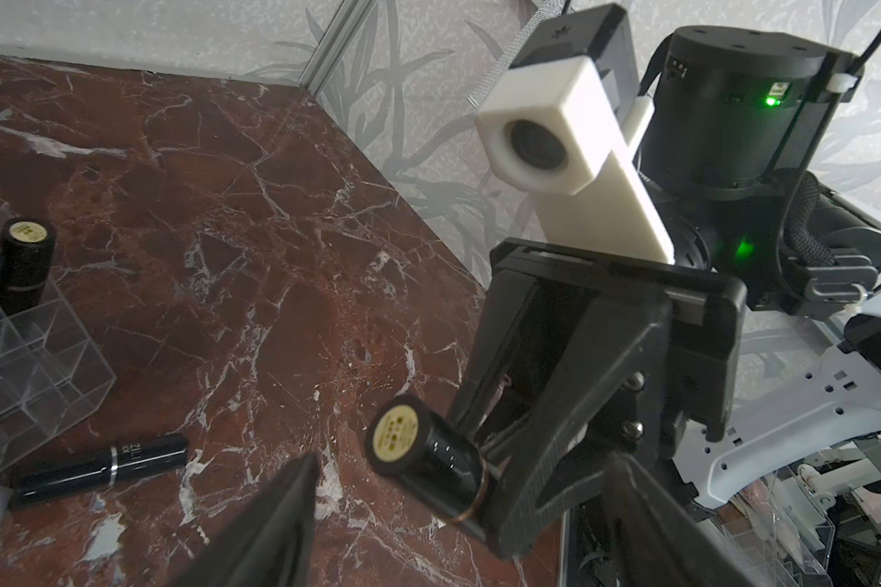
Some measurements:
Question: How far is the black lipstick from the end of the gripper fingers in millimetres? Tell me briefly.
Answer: The separation between the fingertips and the black lipstick measures 12 mm.

